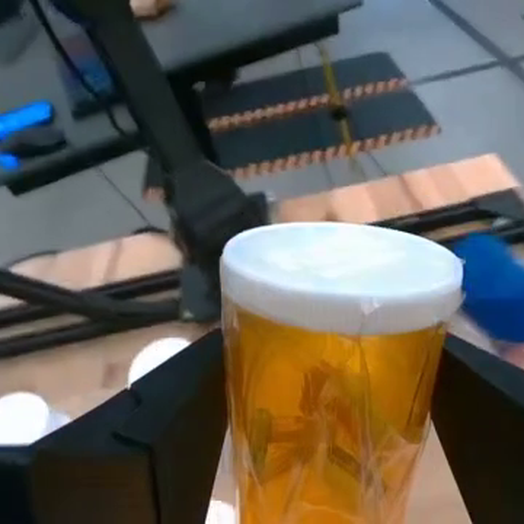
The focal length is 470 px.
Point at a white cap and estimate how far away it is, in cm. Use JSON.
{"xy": [331, 277], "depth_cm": 8.4}
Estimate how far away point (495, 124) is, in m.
2.23
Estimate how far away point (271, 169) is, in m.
2.25
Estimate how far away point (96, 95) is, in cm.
86.8
